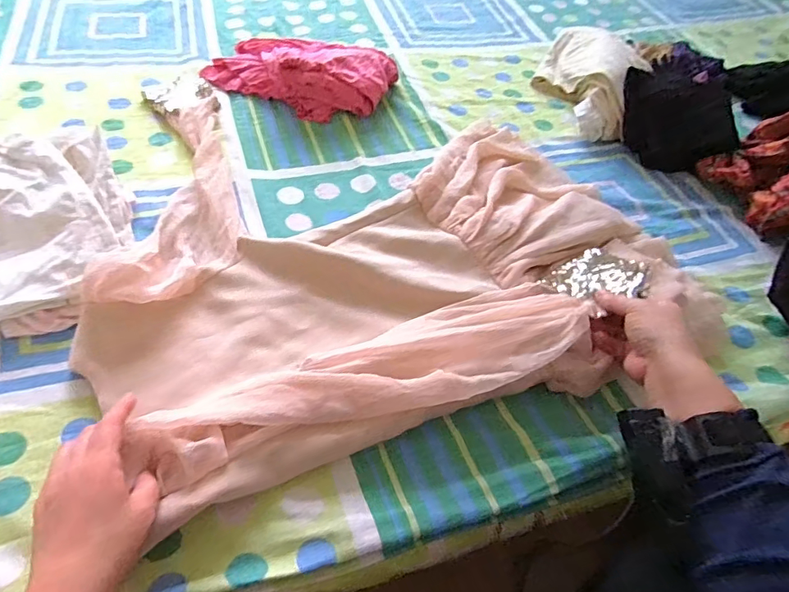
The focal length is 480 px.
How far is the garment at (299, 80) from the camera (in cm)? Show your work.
Endpoints: (202, 69), (387, 92)
Physical span ~ 31.3 cm
Span in the image = sqrt((387 - 202)**2 + (92 - 69)**2) = 186 px
Depth = focal length * physical span / span in the image = 480 * 31.3 / 186 = 80.8 cm
